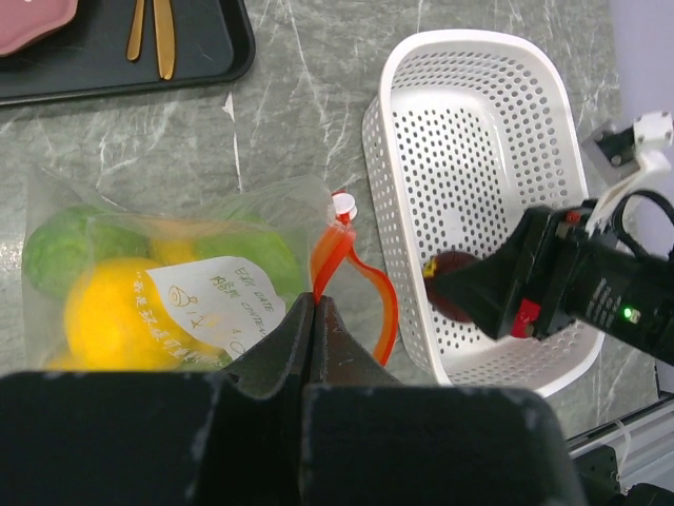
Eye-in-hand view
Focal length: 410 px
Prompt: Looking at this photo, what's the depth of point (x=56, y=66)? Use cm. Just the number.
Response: 32.1

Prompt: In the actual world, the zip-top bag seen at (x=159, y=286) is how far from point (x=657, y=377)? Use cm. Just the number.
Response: 75.5

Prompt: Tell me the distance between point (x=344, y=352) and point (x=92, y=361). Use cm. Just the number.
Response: 19.3

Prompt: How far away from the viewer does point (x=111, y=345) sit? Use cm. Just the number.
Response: 22.5

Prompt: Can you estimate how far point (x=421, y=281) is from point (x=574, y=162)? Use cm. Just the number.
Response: 24.3

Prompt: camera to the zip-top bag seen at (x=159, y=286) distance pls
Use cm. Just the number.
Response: 24.6

